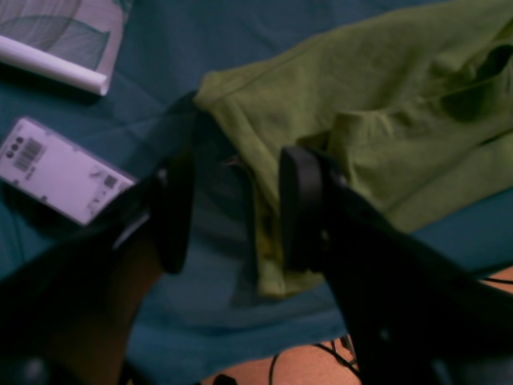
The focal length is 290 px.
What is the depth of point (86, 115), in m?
0.227
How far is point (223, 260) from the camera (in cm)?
22.6
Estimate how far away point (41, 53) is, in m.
0.217
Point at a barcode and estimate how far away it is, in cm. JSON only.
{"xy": [29, 154], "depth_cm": 21.0}
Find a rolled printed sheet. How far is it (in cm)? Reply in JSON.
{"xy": [43, 43], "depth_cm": 22.7}
